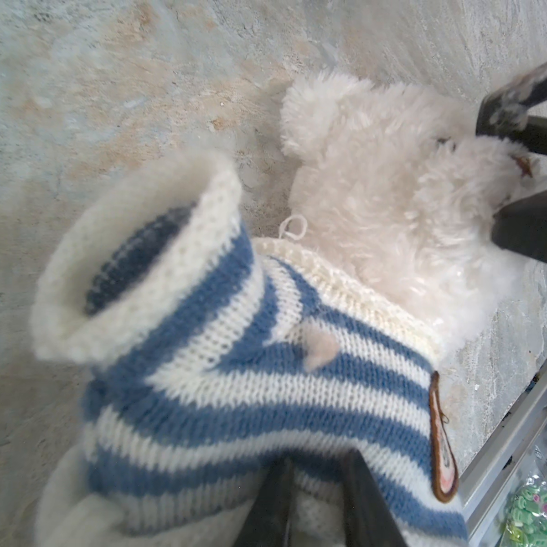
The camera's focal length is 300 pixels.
**Question:** Which way must you shift to be aligned with the blue-and-white striped shirt at <250, 369>: left or right?
**Answer:** left

**Question:** up or down in the picture so the gripper points at the blue-and-white striped shirt at <250, 369>
**Answer:** up

